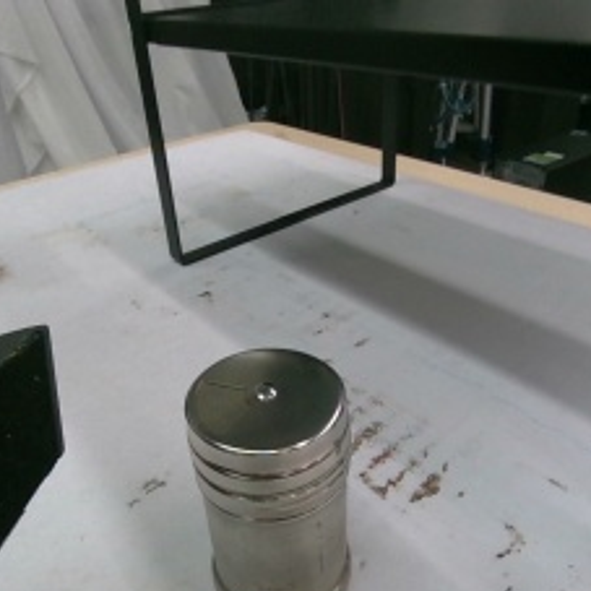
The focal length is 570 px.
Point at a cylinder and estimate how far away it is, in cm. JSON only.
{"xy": [269, 490], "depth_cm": 12.8}
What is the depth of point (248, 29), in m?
0.249
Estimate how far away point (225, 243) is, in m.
0.396
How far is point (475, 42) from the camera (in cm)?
16.9
